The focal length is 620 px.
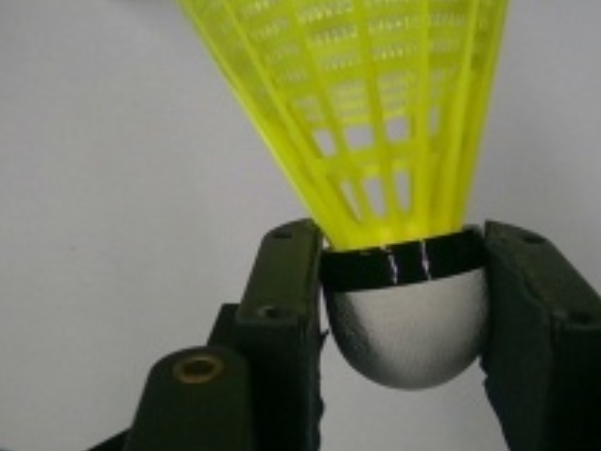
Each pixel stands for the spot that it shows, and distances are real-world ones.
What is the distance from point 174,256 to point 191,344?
38mm

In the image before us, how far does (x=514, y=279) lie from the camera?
83 millimetres

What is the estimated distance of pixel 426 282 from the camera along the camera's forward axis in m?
0.086

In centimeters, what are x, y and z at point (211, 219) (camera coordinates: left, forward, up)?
(3.8, 27.1, 0.2)

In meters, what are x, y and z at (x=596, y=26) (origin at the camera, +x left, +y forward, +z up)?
(-0.150, 0.302, 0.101)

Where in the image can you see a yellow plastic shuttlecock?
(364, 55)

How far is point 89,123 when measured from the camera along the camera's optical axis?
0.953ft

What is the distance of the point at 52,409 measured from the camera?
24.6 cm

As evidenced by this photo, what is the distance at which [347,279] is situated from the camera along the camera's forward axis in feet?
0.287

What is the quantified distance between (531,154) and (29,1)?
25.8 centimetres

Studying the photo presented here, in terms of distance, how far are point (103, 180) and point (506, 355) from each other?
230mm

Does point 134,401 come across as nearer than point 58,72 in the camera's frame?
Yes

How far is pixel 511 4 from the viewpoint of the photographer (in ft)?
1.009

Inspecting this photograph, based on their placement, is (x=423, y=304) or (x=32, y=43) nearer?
(x=423, y=304)

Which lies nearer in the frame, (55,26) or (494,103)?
(494,103)

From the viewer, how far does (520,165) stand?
0.905 ft

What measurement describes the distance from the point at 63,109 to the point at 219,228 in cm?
9.7

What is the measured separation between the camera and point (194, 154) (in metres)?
0.283
